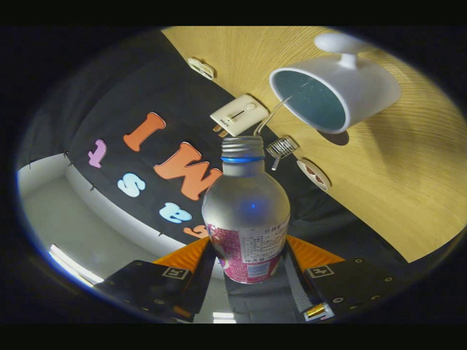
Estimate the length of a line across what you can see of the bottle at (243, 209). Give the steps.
Actual size ≈ 6.0 cm
Edges: (205, 222), (286, 196)
Size in the image = √((286 - 205)² + (222 - 196)²) = 85 px
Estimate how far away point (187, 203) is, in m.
1.068
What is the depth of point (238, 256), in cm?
10.8
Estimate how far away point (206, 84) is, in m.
0.672
